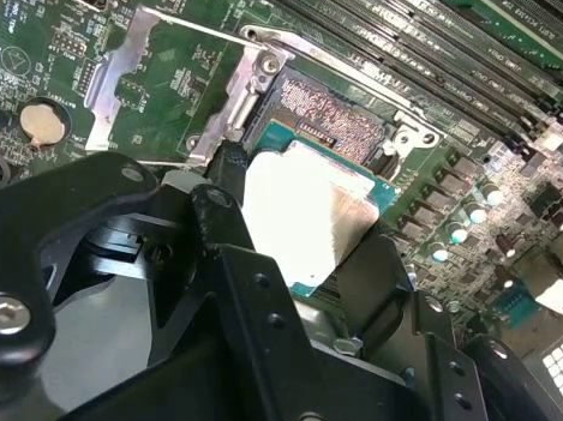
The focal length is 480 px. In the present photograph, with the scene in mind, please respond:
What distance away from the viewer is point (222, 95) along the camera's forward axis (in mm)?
215

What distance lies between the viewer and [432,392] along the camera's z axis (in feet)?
0.274

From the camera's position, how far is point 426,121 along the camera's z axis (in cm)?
22.1

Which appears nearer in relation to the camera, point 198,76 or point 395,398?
point 395,398

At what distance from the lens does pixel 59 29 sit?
19.9 cm

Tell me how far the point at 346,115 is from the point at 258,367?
0.167 metres

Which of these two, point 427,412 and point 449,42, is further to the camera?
point 449,42

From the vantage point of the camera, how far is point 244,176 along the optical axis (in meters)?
0.129

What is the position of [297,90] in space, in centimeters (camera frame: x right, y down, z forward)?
(0.7, -5.2, 21.0)

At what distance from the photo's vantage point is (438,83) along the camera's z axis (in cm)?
21.2

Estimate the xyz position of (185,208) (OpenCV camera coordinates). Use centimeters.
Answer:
(-2.2, -0.1, 11.1)

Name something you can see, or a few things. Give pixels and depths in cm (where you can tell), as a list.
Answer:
- cpu cover (141, 65)
- pin field (325, 110): 21.6 cm

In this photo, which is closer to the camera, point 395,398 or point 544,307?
point 395,398

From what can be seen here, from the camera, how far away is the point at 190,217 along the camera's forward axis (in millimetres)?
107

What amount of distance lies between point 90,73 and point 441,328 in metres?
0.179

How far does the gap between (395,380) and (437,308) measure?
1.26 inches

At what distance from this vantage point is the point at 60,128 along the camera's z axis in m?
0.216
